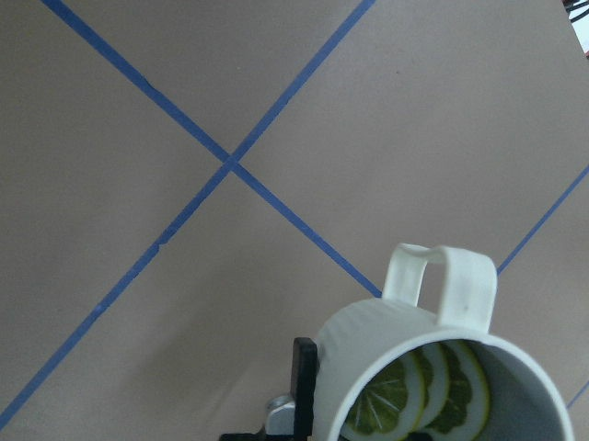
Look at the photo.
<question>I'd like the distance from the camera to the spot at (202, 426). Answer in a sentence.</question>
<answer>The camera sees the spot at (202, 426) at a depth of 49.0 centimetres.</answer>
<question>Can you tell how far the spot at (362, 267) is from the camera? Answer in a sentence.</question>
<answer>The z-distance from the camera to the spot at (362, 267) is 50.9 centimetres.</answer>
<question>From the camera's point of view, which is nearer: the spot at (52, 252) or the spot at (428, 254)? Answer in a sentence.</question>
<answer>Comparing how far the spot at (52, 252) and the spot at (428, 254) are from the camera, the nearer is the spot at (428, 254).</answer>
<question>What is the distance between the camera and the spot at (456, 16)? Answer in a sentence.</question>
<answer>The camera is separated from the spot at (456, 16) by 45.3 centimetres.</answer>
